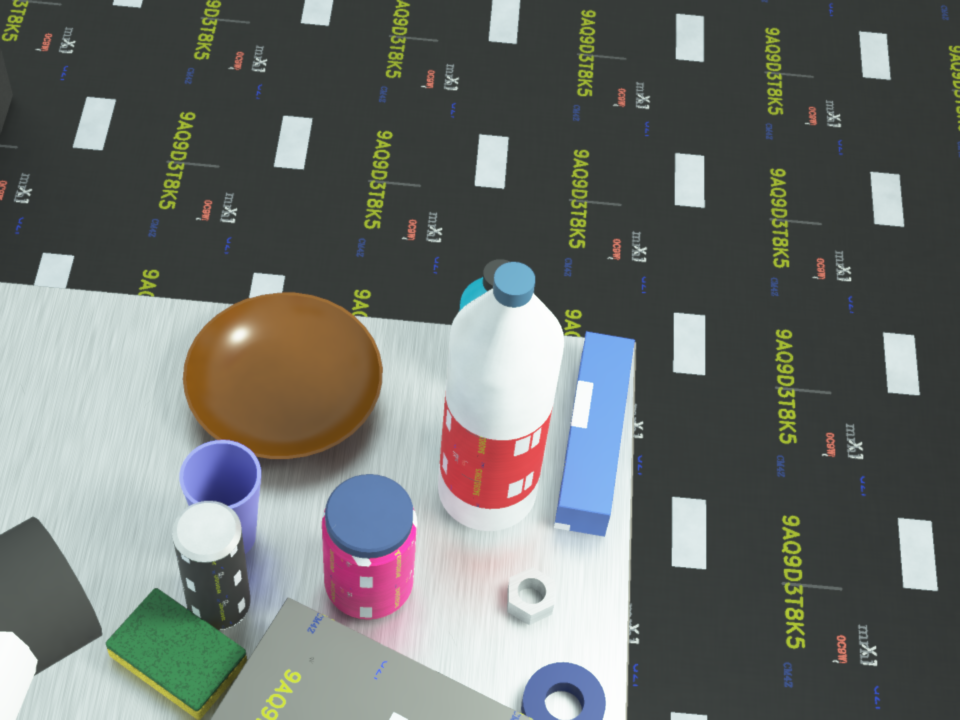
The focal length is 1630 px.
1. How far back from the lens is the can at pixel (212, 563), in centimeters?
It's about 125 centimeters away.
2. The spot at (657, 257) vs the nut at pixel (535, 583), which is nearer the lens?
The nut at pixel (535, 583) is closer.
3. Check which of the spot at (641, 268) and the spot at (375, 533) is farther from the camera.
The spot at (641, 268), it's more distant.
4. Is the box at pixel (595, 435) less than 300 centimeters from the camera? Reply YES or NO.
YES.
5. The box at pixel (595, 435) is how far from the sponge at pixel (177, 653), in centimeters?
Straight line: 40 centimeters.
